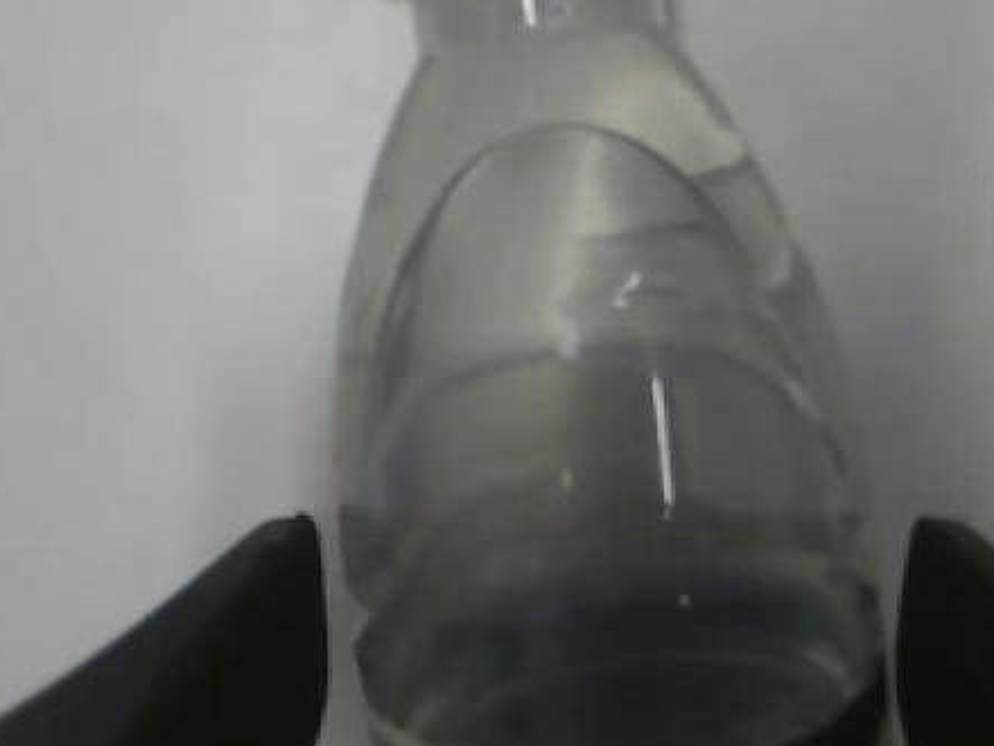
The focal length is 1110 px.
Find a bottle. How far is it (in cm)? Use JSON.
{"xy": [602, 498], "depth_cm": 14.3}
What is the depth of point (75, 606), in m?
0.166
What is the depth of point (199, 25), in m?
0.155
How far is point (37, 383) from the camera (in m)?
0.161
